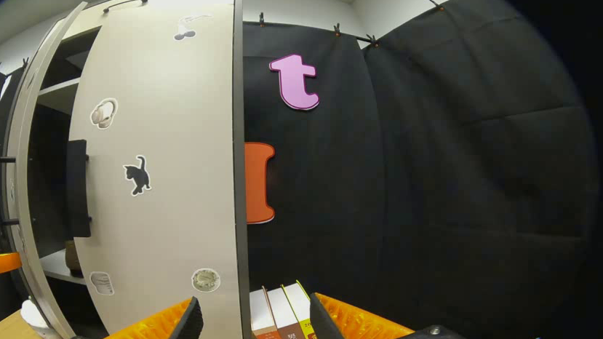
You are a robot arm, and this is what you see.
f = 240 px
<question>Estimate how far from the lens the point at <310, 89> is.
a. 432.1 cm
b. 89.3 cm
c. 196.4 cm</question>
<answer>b.</answer>
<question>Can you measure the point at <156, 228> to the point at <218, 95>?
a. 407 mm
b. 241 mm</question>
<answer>b.</answer>
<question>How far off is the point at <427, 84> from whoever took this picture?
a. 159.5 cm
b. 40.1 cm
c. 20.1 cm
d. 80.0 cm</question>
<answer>d.</answer>
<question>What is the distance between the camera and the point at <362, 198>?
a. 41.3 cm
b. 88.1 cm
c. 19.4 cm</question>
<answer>b.</answer>
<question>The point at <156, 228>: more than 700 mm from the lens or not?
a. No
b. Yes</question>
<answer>a.</answer>
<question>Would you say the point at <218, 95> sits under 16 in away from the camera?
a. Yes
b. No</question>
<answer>a.</answer>
